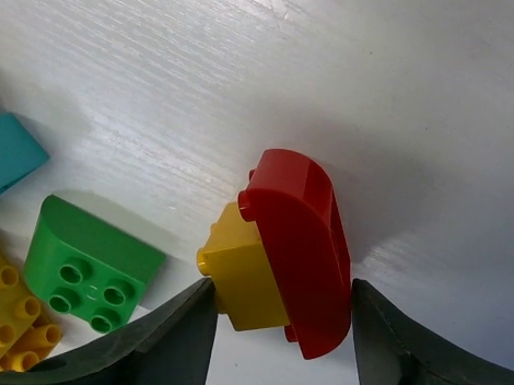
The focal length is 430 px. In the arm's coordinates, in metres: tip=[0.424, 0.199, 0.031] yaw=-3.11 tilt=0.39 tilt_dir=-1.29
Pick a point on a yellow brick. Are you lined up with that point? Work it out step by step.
Yellow brick: pixel (232, 257)
Spot straight below the gripper: (282, 288)
Offset right in the picture ≈ -0.012 m
Offset up in the picture ≈ 0.021 m
Picture right, in the arm's axes = (cos(yaw), sin(yaw)) = (cos(-3.11), sin(-3.11)) = (-1.000, -0.032)
Picture up, in the arm's axes = (-sin(yaw), cos(yaw)) = (0.032, -1.000)
Move = offset right × picture right + offset up × picture up = -0.012 × (-1.000, -0.032) + 0.021 × (0.032, -1.000) = (0.013, -0.021) m
New position = tip + move = (0.424, 0.199) + (0.013, -0.021) = (0.437, 0.178) m
Length of the move = √(0.013² + (-0.021)²) = 0.025 m
Lined up (within 0.02 m)? 0.025 ≥ 0.02, so no
